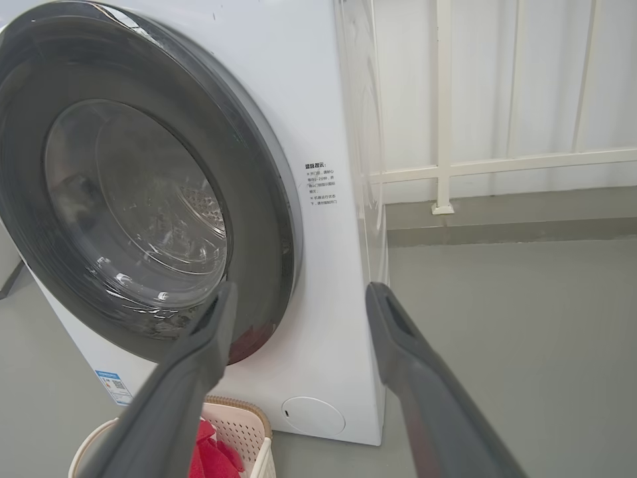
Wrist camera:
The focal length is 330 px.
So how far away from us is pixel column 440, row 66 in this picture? 88.5 cm
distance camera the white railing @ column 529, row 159 95.5 cm
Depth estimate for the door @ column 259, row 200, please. 31.1 cm
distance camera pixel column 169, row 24 29.2 cm
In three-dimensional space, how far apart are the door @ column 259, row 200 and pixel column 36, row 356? 102.6 cm
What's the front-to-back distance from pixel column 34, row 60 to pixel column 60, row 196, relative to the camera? 13.1 cm
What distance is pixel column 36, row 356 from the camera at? 86.4 cm
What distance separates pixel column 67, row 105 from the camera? 34.2 cm
